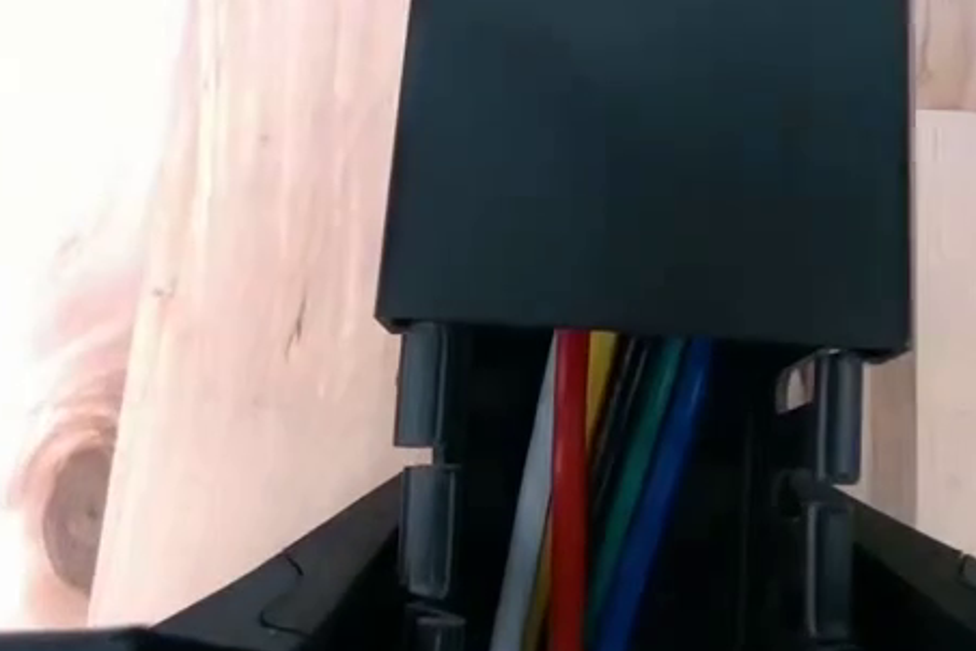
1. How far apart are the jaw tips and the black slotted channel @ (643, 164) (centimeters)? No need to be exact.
~6cm
